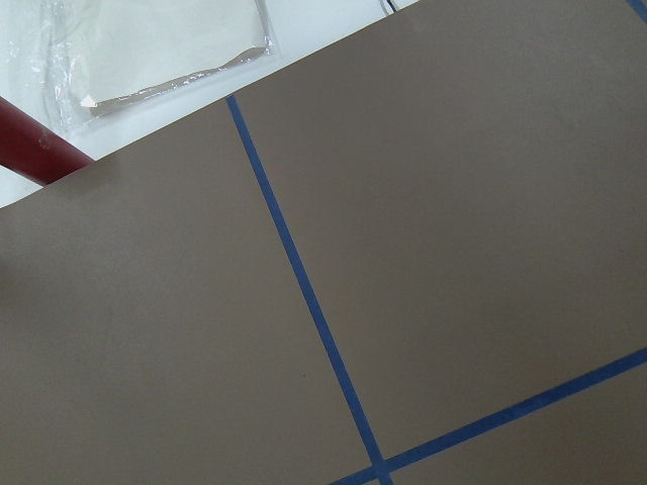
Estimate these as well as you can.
Tell me which of the point at (619,457) and the point at (1,106) is more distant from the lens. point at (1,106)
Estimate the extra distance from the camera to the point at (131,152) compared with the point at (412,263). (Unit: cm) 9.6
The point at (393,62) closer than 110 cm to the lens? Yes.
